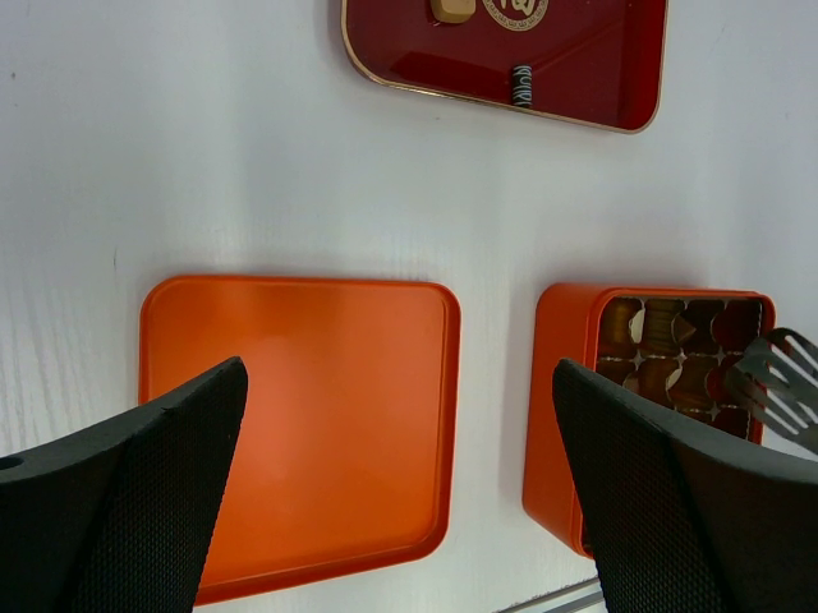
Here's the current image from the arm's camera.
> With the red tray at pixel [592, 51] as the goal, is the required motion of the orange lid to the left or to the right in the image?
right
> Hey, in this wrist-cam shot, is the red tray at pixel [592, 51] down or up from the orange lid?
up
